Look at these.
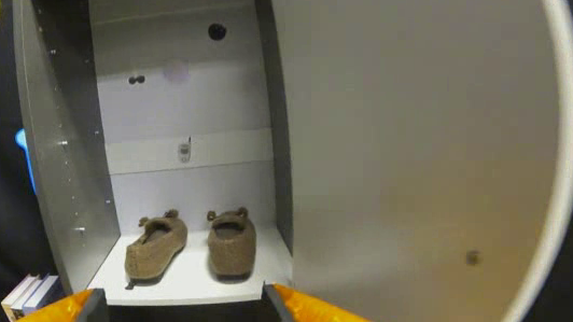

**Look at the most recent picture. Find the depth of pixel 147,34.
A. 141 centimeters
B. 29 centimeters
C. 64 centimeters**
C

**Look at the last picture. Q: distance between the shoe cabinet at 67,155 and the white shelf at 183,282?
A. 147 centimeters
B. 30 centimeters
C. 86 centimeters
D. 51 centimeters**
B

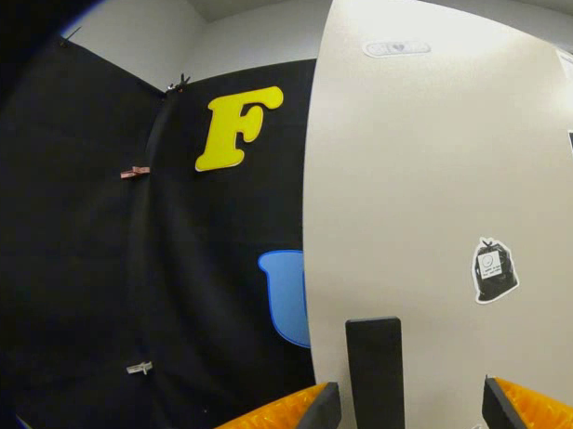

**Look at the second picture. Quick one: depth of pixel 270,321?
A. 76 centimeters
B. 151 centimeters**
A

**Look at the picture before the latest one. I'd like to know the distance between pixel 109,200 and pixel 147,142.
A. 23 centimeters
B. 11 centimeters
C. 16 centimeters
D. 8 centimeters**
C

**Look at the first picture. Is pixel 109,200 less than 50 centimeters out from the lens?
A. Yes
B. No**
B

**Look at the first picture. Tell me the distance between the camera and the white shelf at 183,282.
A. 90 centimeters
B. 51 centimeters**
B

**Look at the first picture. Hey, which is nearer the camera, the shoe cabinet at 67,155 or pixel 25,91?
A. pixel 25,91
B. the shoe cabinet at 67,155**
A

